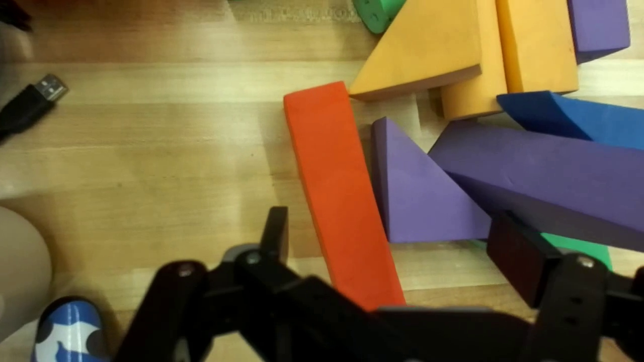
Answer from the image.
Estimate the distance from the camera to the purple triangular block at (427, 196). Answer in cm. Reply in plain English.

From the lens, the purple triangular block at (427, 196) is about 21.7 centimetres away.

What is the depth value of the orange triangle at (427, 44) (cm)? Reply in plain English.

The camera is separated from the orange triangle at (427, 44) by 19.4 centimetres.

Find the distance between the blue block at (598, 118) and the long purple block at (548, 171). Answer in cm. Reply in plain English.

A string stretched from the blue block at (598, 118) to the long purple block at (548, 171) would measure 4.8 centimetres.

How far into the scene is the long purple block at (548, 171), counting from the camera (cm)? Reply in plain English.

Measured from the camera, the long purple block at (548, 171) is 18.6 centimetres away.

